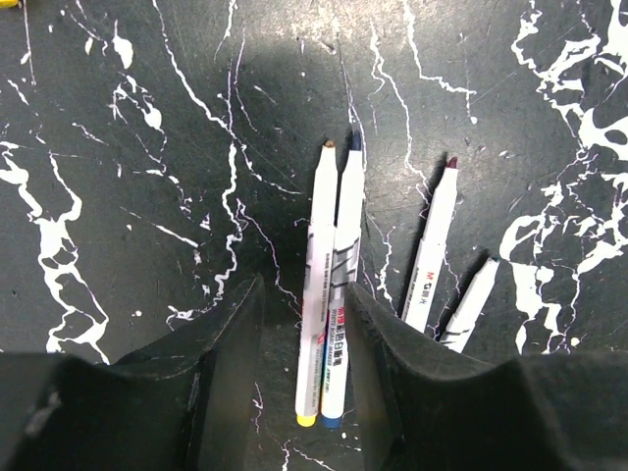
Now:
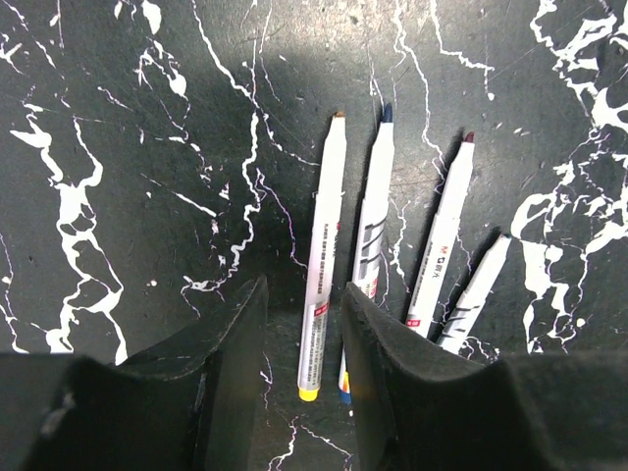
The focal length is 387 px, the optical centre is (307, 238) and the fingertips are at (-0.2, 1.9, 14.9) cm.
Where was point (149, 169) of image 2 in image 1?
[128, 202]
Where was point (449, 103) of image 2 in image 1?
[431, 128]
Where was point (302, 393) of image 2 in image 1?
[300, 419]
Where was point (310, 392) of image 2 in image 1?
[308, 417]
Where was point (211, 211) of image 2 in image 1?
[193, 242]
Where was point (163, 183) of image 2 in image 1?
[143, 215]
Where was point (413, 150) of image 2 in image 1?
[396, 176]
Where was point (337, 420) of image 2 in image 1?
[329, 442]
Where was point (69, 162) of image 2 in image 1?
[47, 197]
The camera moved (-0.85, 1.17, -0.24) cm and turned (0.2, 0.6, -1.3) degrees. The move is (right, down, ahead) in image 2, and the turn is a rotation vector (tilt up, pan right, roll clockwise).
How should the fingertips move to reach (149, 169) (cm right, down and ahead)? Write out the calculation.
In image 1: (128, 202)
Lens distortion: small
With the camera's turn undone = (128, 202) rotated by (-0.2, -0.6, 1.3) degrees = (124, 199)
Shift in y = 199 - 169 = 30 px
Pixels from centre = 199 - 238 = -39 px
Depth = (focal length · move down - pixels from centre · move ahead) / shift = (387 · 1.17 - (-39) · (-0.24)) / 30 = (452.79 - 9.36) / 30 = 443.43 / 30 = 14.8 cm
Right of the camera = (x - centre x) · depth / focal length = (149 - 307) · 14.8 / 387 = -6.0 cm
Down from the camera = (y - centre y) · depth / focal length = (169 - 238) · 14.8 / 387 = -2.6 cm
From the fingertips = (right, down, depth) - fingertips = (-6.0, -2.6, 14.8) - (-0.2, 1.9, 14.9) = (-5.8, -4.5, -0.1) cm
Between the fingers? no
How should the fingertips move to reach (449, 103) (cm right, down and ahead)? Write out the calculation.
In image 1: (431, 128)
Lens distortion: small
With the camera's turn undone = (431, 128) rotated by (-0.2, -0.6, 1.3) degrees = (429, 133)
Shift in y = 133 - 103 = 30 px
Pixels from centre = 133 - 238 = -105 px
Depth = (focal length · move down - pixels from centre · move ahead) / shift = (387 · 1.17 - (-105) · (-0.24)) / 30 = (452.79 - 25.2) / 30 = 427.59 / 30 = 14.3 cm
Right of the camera = (x - centre x) · depth / focal length = (449 - 307) · 14.3 / 387 = 5.2 cm
Down from the camera = (y - centre y) · depth / focal length = (103 - 238) · 14.3 / 387 = -5.0 cm
From the fingertips = (right, down, depth) - fingertips = (5.2, -5.0, 14.3) - (-0.2, 1.9, 14.9) = (5.4, -6.9, -0.6) cm
Between the fingers? no
